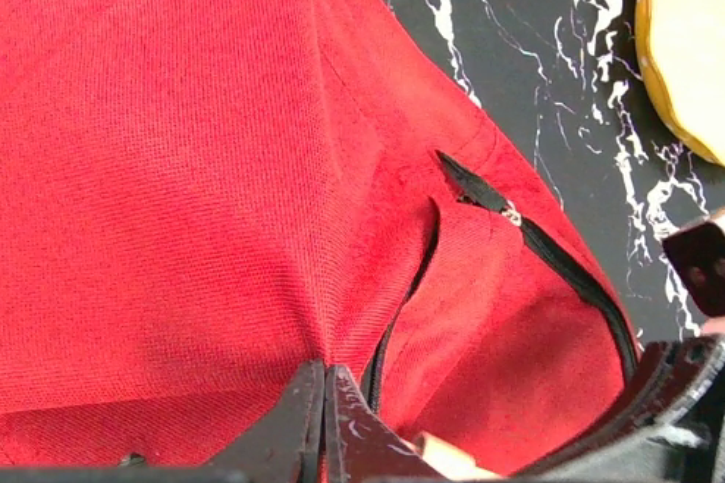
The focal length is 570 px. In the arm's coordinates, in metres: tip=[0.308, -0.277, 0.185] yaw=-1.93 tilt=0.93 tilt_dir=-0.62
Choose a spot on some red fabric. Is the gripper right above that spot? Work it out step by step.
Red fabric: at (150, 178)
Where the gripper would land: (224, 342)
Gap right in the image ~ -0.043 m
Gap up in the image ~ 0.055 m
Image right, in the arm's axes = (cos(yaw), sin(yaw)) = (cos(-1.93), sin(-1.93)) = (-0.352, -0.936)
Image up, in the arm's axes = (-sin(yaw), cos(yaw)) = (0.936, -0.352)
Move = gap right * image right + gap up * image up = -0.043 * (-0.352, -0.936) + 0.055 * (0.936, -0.352) = (0.067, 0.021) m
New position = tip + move = (0.308, -0.277) + (0.067, 0.021) = (0.375, -0.256) m
Distance to move = sqrt(0.067**2 + 0.021**2) = 0.070 m
Lined up (within 0.02 m)? 0.070 >= 0.02, so no
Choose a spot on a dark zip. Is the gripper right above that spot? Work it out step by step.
Dark zip: at (480, 194)
Where the gripper would land: (224, 342)
Gap right in the image ~ 0.104 m
Gap up in the image ~ 0.072 m
Image right, in the arm's axes = (cos(yaw), sin(yaw)) = (cos(-1.93), sin(-1.93)) = (-0.352, -0.936)
Image up, in the arm's axes = (-sin(yaw), cos(yaw)) = (0.936, -0.352)
Move = gap right * image right + gap up * image up = 0.104 * (-0.352, -0.936) + 0.072 * (0.936, -0.352) = (0.031, -0.123) m
New position = tip + move = (0.308, -0.277) + (0.031, -0.123) = (0.339, -0.400) m
Distance to move = sqrt(0.031**2 + (-0.123)**2) = 0.127 m
Lined up (within 0.02 m)? 0.127 >= 0.02, so no
